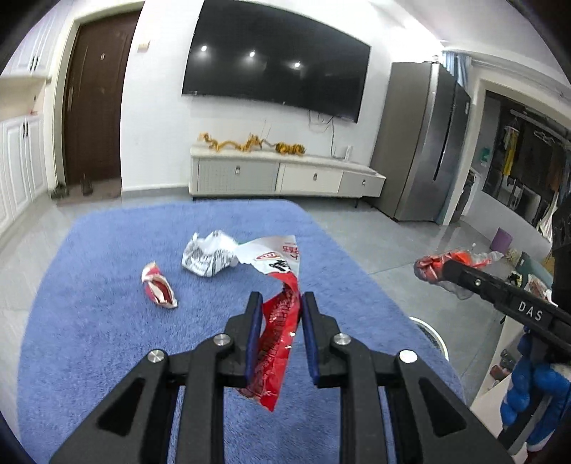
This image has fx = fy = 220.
Question: How far does the camera sit from the point at [137, 315]?
Answer: It's about 221 mm away.

Question: How much distance separates the camera from the point at [175, 109]?
Answer: Roughly 1259 mm.

Question: Distance from camera to the point at [412, 271] minus distance to the blue rug at [107, 339]: what is it?
Answer: Roughly 1128 mm.

Question: Does the camera see the point at [253, 417] from a shorter distance than the crumpled white printed wrapper at [209, 255]?
Answer: Yes

Question: At what distance from the camera does the point at [253, 87] appear?
Answer: Close to 1338 mm.

Question: Distance from camera: which is greater, the point at [351, 161] or the point at [374, 412]?
Answer: The point at [351, 161] sits farther back.

Question: how far between the crumpled white printed wrapper at [209, 255] and the blue rug at [107, 339]
Answer: ~192 mm

